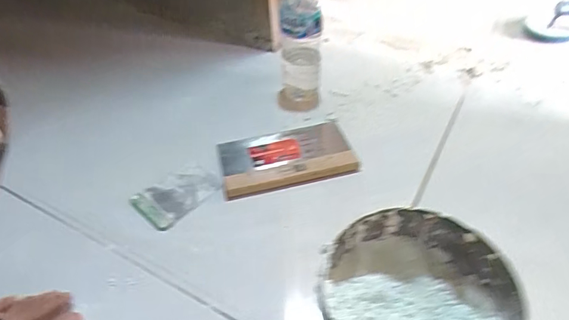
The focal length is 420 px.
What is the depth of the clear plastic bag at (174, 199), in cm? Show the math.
Edges: (147, 221), (210, 172)
Real span across the line of sight ≈ 11.8 cm
Span in the image = √((210 - 147)² + (221 - 172)²) = 80 px
Distance = focal length × real span / span in the image = 420 × 11.8 / 80 = 62.0 cm
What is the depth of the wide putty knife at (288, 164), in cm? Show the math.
Edges: (221, 172), (350, 145)
Real span across the line of sight ≈ 20.4 cm
Span in the image = √((350 - 221)² + (172 - 145)²) = 132 px
Distance = focal length × real span / span in the image = 420 × 20.4 / 132 = 64.9 cm
